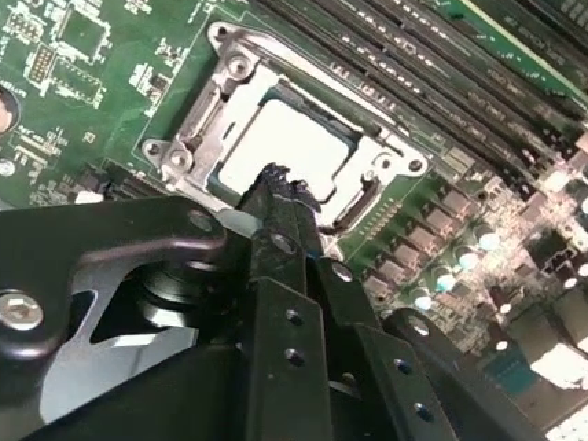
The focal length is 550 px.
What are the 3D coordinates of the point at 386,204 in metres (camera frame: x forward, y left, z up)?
(0.238, -0.039, 0.007)

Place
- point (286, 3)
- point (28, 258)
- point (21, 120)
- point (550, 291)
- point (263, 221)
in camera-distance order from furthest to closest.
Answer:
point (550, 291), point (21, 120), point (286, 3), point (263, 221), point (28, 258)

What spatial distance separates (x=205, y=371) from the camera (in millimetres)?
79

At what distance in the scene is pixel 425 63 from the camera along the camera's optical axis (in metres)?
0.21

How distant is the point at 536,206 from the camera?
0.24 m

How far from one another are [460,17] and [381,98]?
0.04 meters

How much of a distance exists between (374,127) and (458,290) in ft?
0.30

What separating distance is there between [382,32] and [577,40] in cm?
6.6

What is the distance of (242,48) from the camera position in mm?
203

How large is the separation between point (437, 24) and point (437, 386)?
5.55 inches

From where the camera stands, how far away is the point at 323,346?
88mm

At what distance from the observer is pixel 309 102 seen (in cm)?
21.4

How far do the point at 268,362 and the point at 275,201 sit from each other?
0.07 metres

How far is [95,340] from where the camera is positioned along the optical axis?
0.307ft

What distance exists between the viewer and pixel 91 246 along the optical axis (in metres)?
0.09

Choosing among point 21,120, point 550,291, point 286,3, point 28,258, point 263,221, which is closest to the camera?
point 28,258

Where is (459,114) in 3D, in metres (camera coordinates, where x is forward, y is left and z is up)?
(0.218, -0.063, 0.041)

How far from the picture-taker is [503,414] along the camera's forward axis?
10.1 centimetres

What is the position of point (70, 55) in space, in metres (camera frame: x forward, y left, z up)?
(0.210, 0.088, 0.065)

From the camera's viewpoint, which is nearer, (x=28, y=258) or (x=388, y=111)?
(x=28, y=258)

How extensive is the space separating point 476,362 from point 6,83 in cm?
25.3

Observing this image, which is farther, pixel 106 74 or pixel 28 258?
pixel 106 74

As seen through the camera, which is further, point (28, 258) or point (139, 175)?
point (139, 175)
